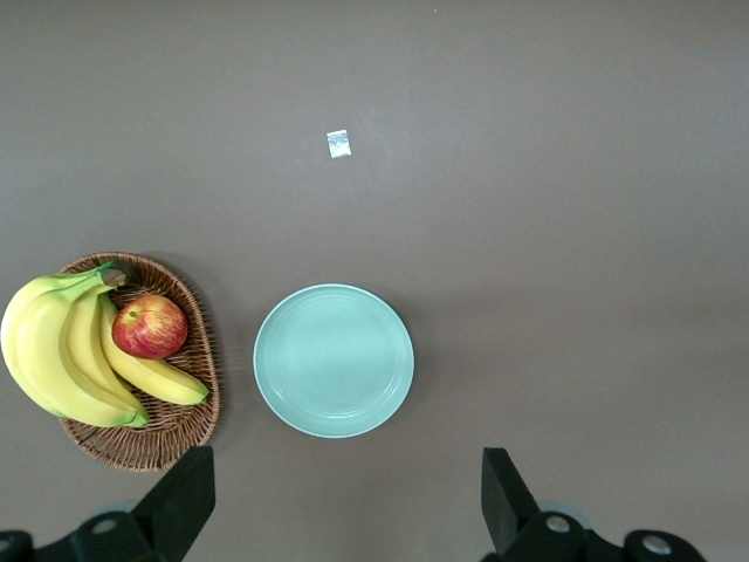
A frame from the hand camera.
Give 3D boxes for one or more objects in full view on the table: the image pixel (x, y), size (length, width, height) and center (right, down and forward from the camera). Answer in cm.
1. turquoise plate: [331, 361]; [19.3, 19.2, 1.9]; [-5.0, 10.2, 57.3] cm

